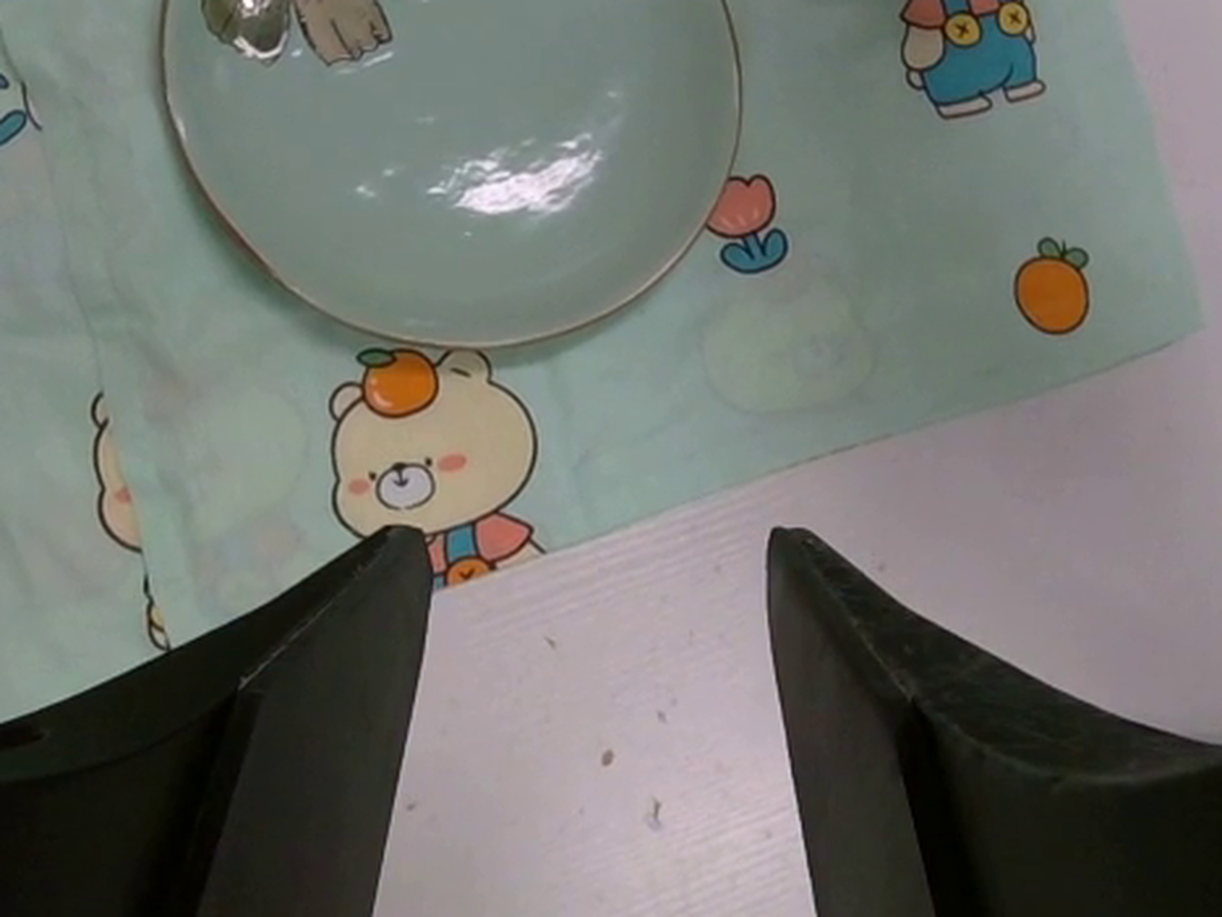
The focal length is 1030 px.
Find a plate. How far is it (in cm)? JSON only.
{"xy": [447, 35], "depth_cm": 36.5}
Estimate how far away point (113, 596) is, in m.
0.330
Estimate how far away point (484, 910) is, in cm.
35.3
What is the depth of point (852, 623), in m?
0.103
